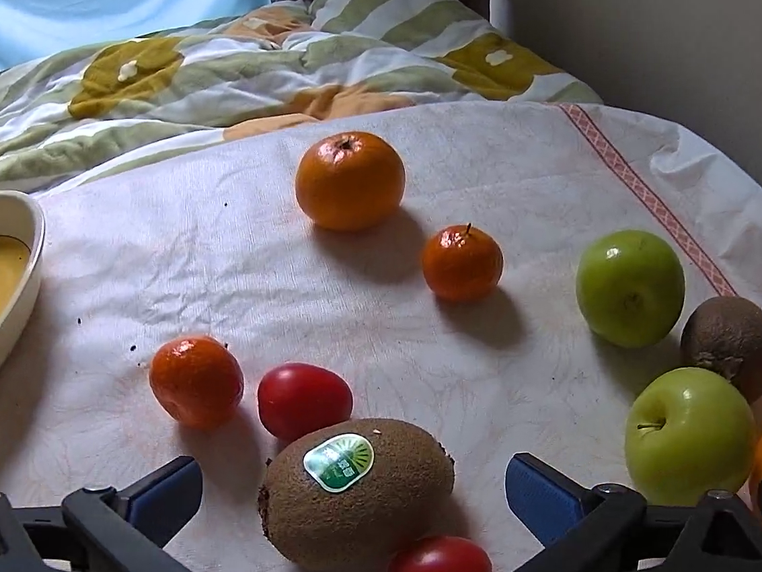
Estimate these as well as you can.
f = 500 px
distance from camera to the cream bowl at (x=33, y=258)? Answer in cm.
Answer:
22.3 cm.
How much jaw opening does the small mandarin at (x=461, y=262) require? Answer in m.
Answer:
0.038 m.
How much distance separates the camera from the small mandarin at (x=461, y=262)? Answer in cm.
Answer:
21.8 cm.
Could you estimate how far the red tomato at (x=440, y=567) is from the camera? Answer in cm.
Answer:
14.1 cm.
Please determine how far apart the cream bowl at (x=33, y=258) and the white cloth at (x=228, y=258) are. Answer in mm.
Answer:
109 mm.
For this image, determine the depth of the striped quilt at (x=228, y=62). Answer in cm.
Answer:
72.8 cm.
